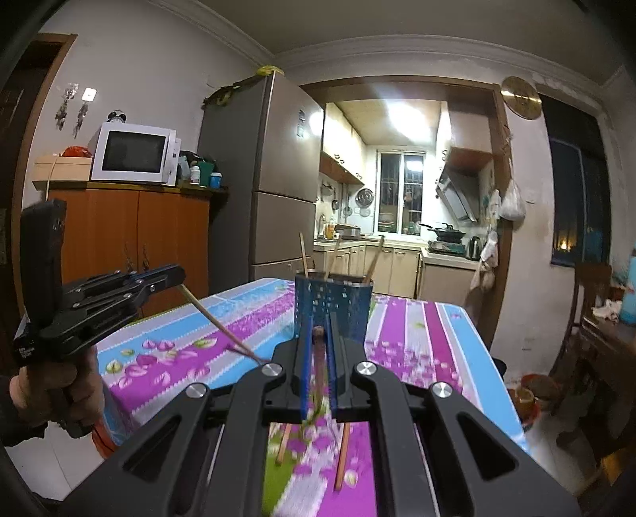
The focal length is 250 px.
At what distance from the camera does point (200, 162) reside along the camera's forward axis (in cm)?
102.8

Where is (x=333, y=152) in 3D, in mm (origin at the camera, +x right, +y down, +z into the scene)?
(151, -1142, 2344)

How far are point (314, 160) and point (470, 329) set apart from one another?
52.00 inches

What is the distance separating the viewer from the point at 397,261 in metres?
3.179

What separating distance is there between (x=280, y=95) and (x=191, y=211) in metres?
0.760

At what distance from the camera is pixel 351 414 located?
61 mm

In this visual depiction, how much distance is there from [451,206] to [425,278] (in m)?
1.465

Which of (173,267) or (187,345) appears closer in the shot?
(173,267)

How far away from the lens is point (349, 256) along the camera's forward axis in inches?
105.27

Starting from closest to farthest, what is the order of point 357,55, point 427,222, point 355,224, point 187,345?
1. point 187,345
2. point 357,55
3. point 427,222
4. point 355,224

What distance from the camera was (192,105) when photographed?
118.5 cm

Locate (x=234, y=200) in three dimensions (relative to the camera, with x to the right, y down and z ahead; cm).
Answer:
(-43.0, -32.0, 116.7)

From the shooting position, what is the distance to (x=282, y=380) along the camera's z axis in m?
0.070

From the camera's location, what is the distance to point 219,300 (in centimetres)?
67.7

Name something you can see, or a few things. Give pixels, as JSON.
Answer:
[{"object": "apparently blurred holder", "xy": [334, 306]}, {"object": "chopstick", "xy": [318, 334]}]

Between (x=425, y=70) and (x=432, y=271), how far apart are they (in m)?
1.530

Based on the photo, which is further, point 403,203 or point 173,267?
point 403,203

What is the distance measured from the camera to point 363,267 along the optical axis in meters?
3.305
